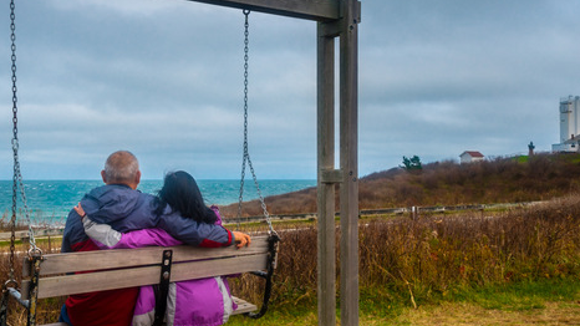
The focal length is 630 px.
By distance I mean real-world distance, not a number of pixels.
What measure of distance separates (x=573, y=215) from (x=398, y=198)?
1974 centimetres

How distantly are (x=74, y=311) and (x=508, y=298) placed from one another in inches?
250

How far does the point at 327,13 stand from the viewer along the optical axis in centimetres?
491

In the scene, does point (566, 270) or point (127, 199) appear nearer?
point (127, 199)

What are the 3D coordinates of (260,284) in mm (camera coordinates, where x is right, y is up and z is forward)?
(-374, -1531, 7983)

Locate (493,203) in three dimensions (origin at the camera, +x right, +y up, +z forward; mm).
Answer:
(9569, -1894, 30144)

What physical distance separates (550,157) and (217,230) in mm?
48593

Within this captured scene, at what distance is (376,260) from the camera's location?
873cm

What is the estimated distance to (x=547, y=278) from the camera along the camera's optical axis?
9.59m

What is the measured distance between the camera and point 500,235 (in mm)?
10127

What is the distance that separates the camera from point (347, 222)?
16.0ft

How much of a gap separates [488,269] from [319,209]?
5.08 meters

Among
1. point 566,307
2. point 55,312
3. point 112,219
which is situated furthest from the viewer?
point 566,307

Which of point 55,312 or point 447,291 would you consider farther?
point 447,291

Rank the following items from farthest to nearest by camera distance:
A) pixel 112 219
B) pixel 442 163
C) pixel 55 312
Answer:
pixel 442 163
pixel 55 312
pixel 112 219

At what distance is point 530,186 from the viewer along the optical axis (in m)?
36.5

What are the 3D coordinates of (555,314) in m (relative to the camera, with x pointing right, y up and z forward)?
(3.24, -1.85, 7.89)

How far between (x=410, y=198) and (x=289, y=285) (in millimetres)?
25393

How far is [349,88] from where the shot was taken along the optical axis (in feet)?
16.0

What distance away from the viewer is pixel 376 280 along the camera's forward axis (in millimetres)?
8561

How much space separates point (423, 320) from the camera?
7.55 metres

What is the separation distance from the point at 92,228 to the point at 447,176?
1438 inches
